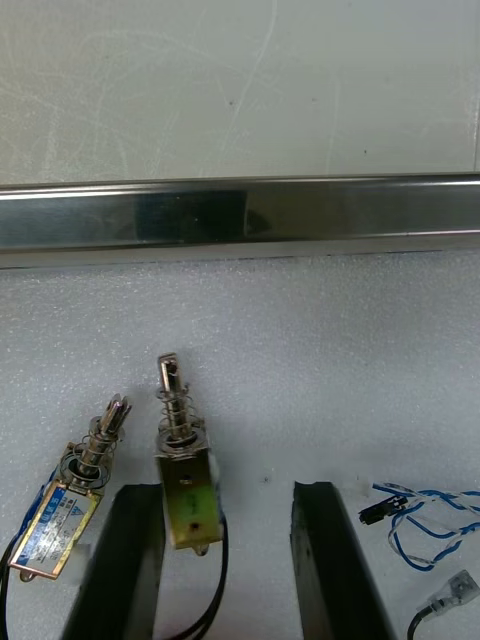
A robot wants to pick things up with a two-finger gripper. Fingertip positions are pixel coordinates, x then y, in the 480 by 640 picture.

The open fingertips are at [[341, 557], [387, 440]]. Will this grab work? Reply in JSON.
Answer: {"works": true}

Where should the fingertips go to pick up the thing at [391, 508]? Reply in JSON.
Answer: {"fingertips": [[360, 535], [389, 468]]}

